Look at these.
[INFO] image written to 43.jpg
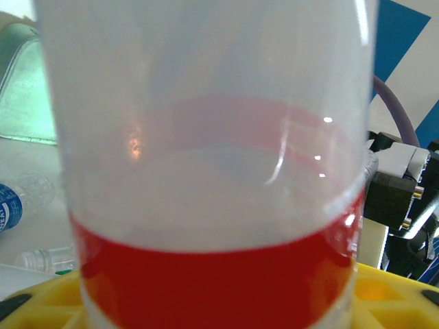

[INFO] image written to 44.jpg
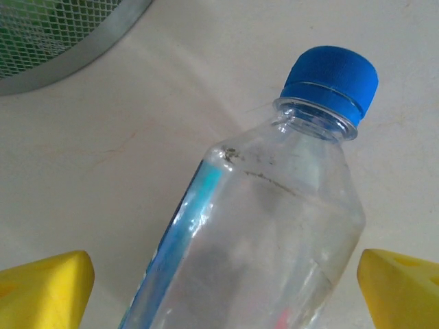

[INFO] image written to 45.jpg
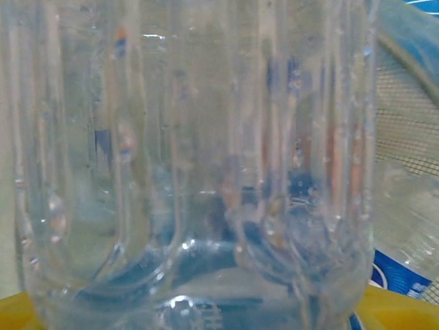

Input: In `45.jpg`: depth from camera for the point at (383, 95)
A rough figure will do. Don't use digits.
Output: Twenty-five centimetres.
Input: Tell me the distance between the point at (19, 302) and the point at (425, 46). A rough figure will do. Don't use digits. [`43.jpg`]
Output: Eighty-six centimetres.
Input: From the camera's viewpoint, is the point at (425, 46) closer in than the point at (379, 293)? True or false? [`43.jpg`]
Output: False.
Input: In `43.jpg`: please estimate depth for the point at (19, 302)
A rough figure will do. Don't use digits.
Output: Six centimetres.
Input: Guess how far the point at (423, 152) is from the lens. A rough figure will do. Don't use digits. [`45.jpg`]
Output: Twenty-five centimetres.
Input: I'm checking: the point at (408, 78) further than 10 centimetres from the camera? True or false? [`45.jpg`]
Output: True.
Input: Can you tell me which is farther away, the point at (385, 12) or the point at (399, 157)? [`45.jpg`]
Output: The point at (399, 157).
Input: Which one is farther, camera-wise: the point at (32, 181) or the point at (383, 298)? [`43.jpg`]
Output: The point at (32, 181).
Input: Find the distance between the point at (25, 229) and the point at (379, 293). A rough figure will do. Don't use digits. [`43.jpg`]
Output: Forty-five centimetres.
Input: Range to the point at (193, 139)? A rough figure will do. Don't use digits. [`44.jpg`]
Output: Thirteen centimetres.
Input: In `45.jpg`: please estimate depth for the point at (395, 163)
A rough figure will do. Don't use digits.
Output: Twenty-five centimetres.
